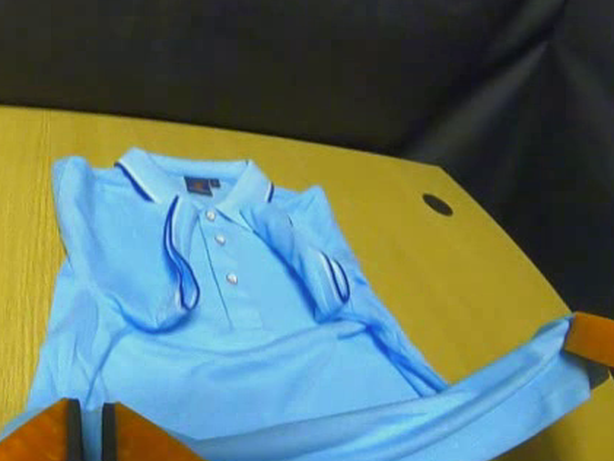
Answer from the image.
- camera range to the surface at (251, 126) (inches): 23.4
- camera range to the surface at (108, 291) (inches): 10.8
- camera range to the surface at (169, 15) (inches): 17.5
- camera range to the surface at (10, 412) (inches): 7.6
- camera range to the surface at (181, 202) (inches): 15.3
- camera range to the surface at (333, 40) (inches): 21.9
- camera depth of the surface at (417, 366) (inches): 13.8
